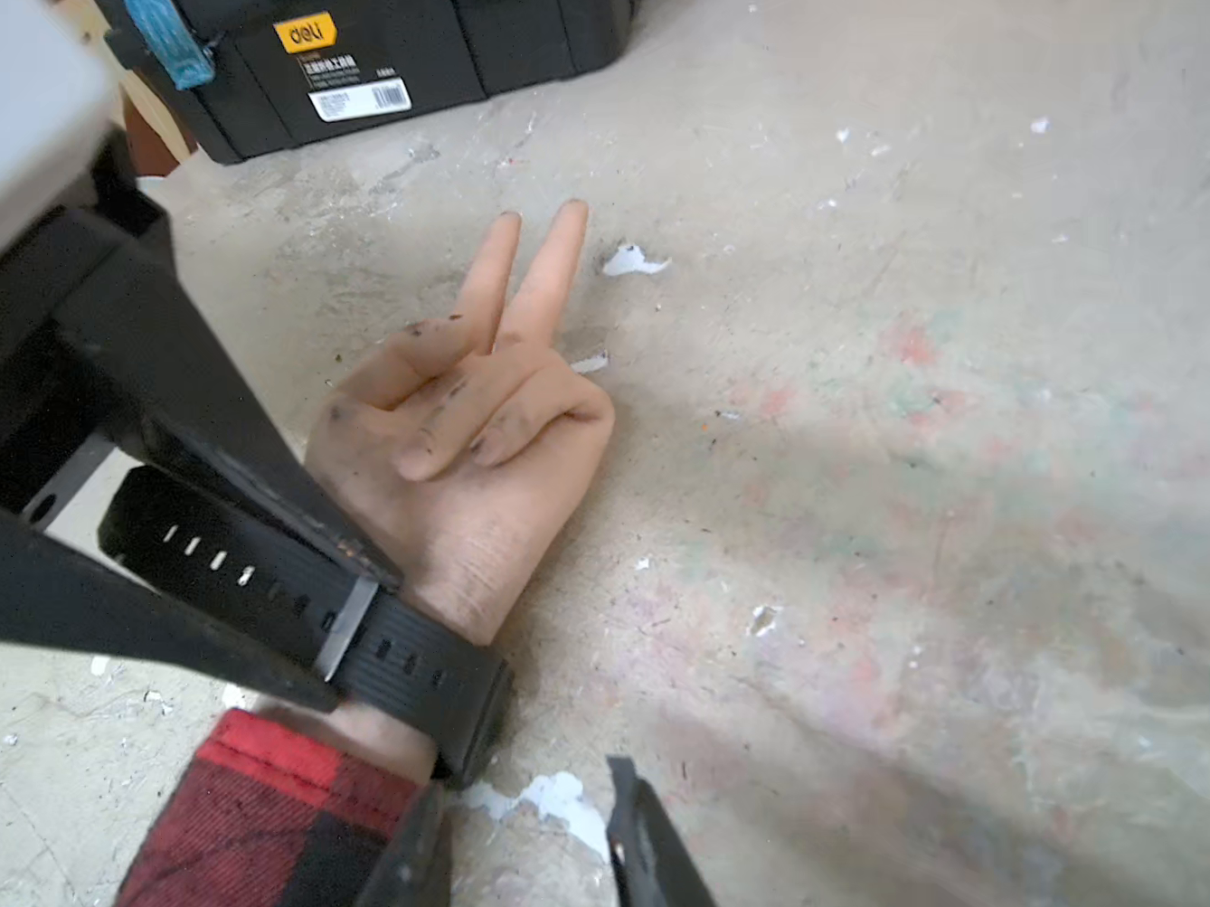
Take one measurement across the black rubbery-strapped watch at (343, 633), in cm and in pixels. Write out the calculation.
Physical size ≈ 10.6 cm
Edge pixels: (121, 486), (497, 735)
Size in pixels = √((497 - 121)² + (735 - 486)²) = 451 px
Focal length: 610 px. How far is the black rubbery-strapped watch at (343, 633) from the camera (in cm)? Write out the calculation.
Distance = focal length × physical size / size in pixels = 610 × 10.6 / 451 = 14.3 cm
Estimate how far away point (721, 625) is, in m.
0.172
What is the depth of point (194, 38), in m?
0.452
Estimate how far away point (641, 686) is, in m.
0.170
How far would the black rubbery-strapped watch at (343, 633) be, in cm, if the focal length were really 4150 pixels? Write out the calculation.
Distance = focal length × physical size / size in pixels = 4150 × 10.6 / 451 = 97.5 cm
